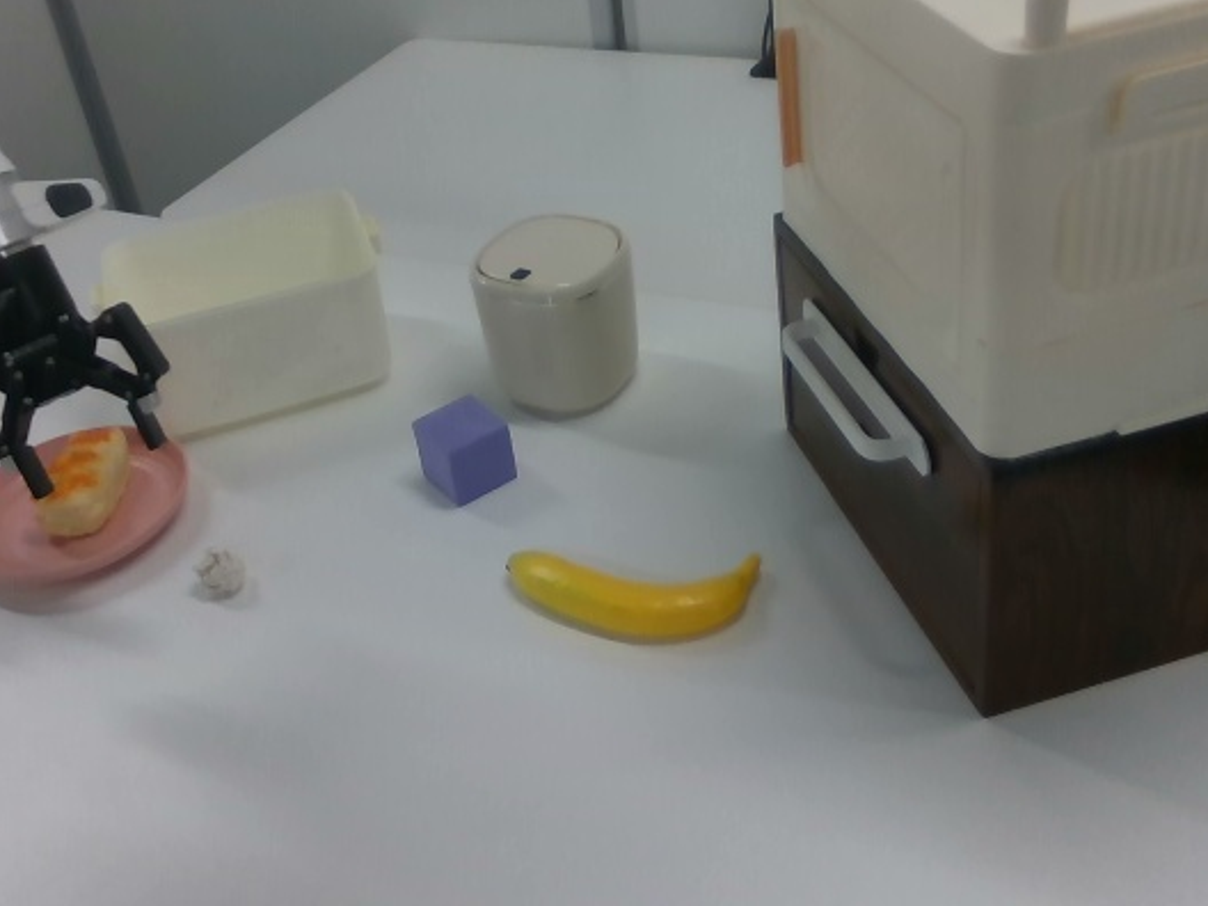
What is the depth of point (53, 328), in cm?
97.5
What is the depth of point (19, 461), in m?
0.995
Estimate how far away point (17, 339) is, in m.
0.976
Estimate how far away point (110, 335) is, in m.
0.973
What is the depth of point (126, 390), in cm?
98.0
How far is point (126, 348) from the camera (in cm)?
97.4
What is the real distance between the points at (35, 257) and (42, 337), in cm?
5.7
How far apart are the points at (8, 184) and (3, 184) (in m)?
0.004
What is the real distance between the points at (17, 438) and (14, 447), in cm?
0.7
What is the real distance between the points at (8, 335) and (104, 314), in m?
0.064
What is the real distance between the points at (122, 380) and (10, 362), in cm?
8.1
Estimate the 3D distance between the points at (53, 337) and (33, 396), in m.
0.047
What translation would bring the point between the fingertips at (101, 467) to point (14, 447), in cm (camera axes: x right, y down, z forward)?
-5.8, -1.6, -1.2
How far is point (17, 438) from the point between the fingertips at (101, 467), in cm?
6.2
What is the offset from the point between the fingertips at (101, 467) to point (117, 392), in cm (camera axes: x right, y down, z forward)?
2.0, -5.5, -2.4
